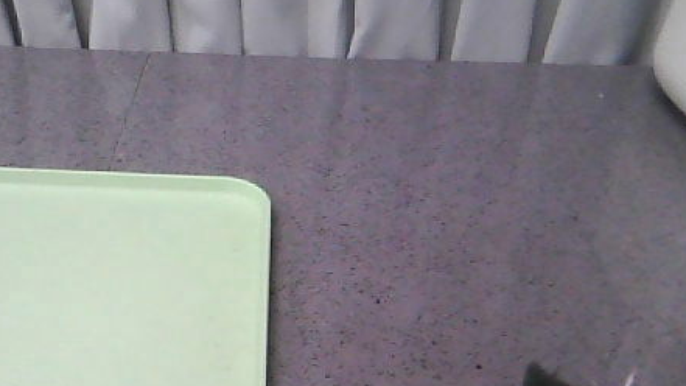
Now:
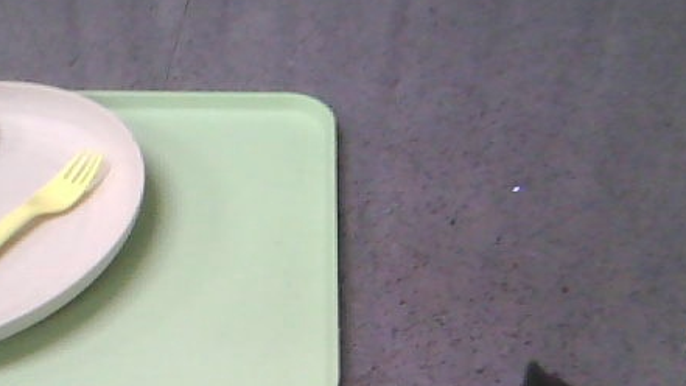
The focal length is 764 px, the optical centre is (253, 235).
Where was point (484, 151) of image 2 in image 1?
[408, 237]
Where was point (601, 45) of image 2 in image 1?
[516, 145]
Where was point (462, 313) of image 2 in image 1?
out of view
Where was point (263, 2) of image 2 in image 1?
[207, 93]
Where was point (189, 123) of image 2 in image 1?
[130, 202]
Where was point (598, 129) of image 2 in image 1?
[512, 220]
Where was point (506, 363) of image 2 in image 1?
out of view
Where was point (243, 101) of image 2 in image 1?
[184, 183]
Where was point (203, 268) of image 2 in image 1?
[136, 340]
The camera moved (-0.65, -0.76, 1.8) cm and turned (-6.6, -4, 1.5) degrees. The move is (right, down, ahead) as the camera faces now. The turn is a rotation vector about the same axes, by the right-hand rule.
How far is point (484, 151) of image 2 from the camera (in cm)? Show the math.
Match in image 1: (408, 237)
Lens distortion: small
With the camera's turn undone = (408, 237) rotated by (6.6, 4, -1.5) degrees = (465, 143)
Shift in x = 465 - 484 = -19 px
Pixels from centre = 465 - 253 = 212 px
Depth = (focal length * move right - pixels from centre * move ahead) / shift = (764 * (-0.65) - 212 * 1.8) / (-19) = (-496.6 - 381.6) / (-19) = -878.2 / (-19) = 46.2 cm
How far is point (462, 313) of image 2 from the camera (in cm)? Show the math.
Match in image 1: out of view, so can't triangulate
Estimated depth: about 37.8 cm
